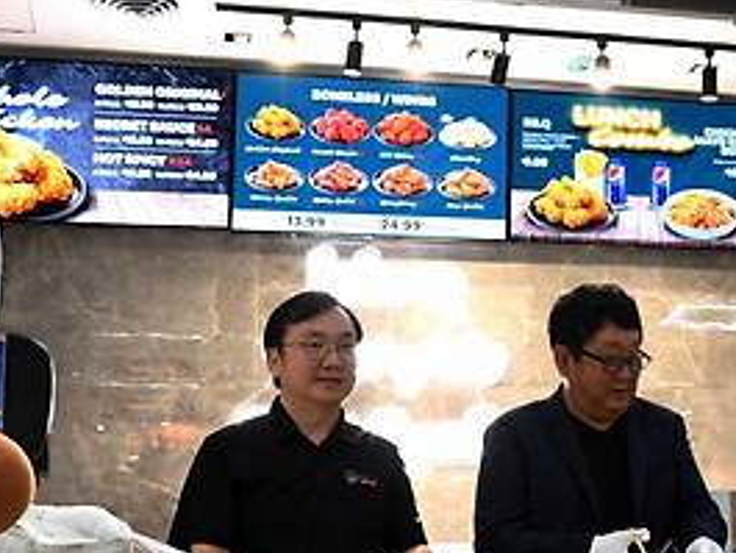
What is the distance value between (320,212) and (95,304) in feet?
3.85

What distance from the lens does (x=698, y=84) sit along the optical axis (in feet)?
22.8

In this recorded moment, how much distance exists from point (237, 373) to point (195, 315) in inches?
13.8

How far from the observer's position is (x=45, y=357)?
6.42 m

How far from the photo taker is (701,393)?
7293mm

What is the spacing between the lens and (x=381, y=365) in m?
7.15

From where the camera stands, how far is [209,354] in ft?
23.0

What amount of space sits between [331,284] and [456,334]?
691 mm

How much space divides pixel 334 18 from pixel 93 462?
7.97 feet

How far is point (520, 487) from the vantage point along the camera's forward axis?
10.4 feet

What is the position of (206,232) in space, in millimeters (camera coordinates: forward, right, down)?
(7052, -784, -222)

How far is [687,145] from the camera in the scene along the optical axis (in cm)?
703

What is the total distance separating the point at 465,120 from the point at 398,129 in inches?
13.3

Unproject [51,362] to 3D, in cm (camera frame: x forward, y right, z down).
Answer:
(672, -145, 39)

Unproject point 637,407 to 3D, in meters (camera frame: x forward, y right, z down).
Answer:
(3.31, 0.64, 0.31)

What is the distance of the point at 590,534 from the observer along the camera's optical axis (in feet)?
10.2

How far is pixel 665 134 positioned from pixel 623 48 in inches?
28.5

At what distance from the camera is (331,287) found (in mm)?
7114
